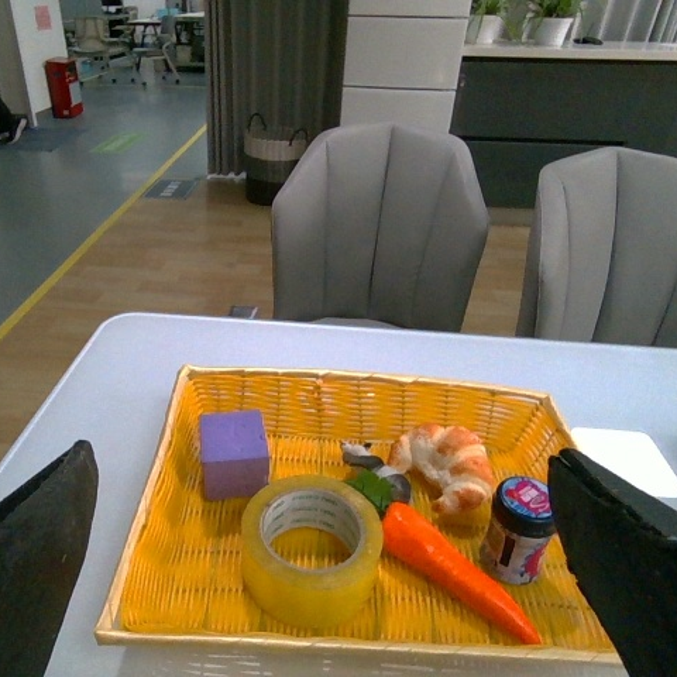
If the end effector travels 170mm straight along where it's pointed, does it stop short of the tape located at column 309, row 552? Write 1 for yes and 0 for no.
Answer: 1
In the gripper's frame, where vertically is the tape located at column 309, row 552 compared with the gripper's line of pointing?
Answer: Approximately 320mm down.
